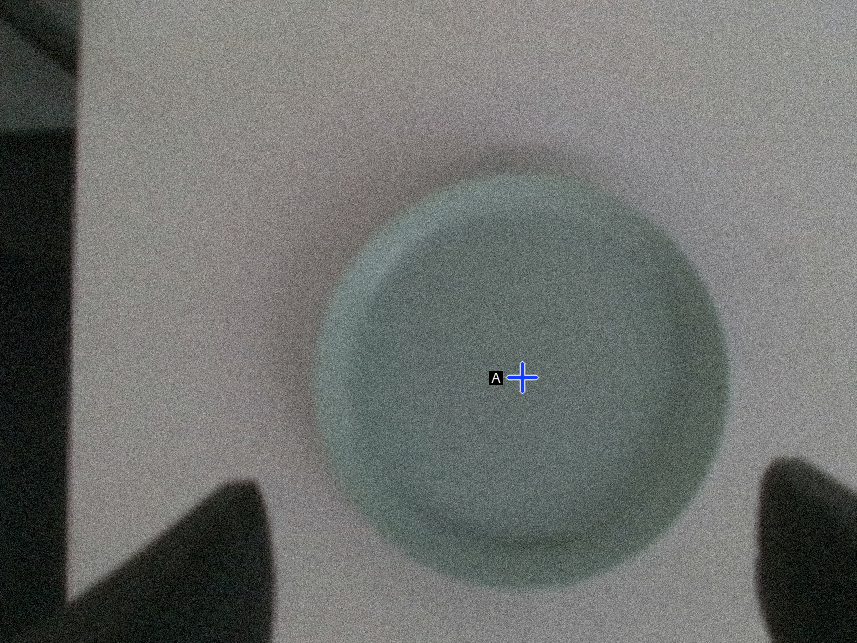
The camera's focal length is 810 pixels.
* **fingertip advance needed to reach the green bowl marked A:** 24.2cm
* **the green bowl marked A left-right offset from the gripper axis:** 0.9cm right
